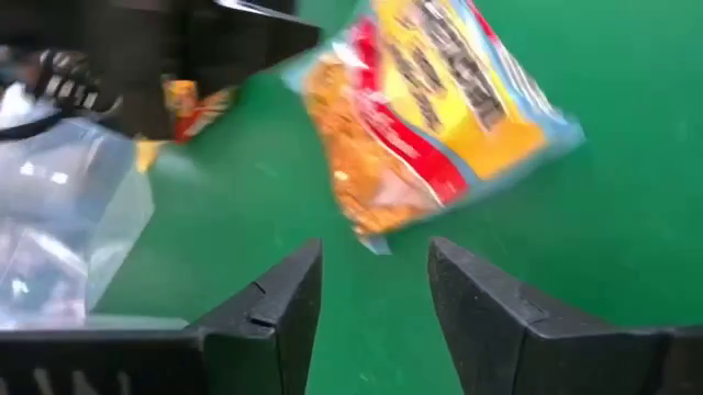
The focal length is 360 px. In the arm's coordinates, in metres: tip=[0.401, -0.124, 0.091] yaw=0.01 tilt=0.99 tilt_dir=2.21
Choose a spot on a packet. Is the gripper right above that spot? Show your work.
Packet: at (441, 121)
Spot straight below the gripper: (489, 285)
Gap right in the image ≈ 0.002 m
Gap up in the image ≈ 0.071 m
Image right, in the arm's axes = (cos(yaw), sin(yaw)) = (cos(0.01), sin(0.01)) = (1.000, 0.010)
Image up, in the arm's axes = (-sin(yaw), cos(yaw)) = (-0.010, 1.000)
Move = gap right * image right + gap up * image up = 0.002 * (1.000, 0.010) + 0.071 * (-0.010, 1.000) = (0.001, 0.071) m
New position = tip + move = (0.401, -0.124) + (0.001, 0.071) = (0.402, -0.053) m
Distance to move = sqrt(0.001^2 + 0.071^2) = 0.071 m
Lined up (within 0.02 m)? 0.071 >= 0.02, so no
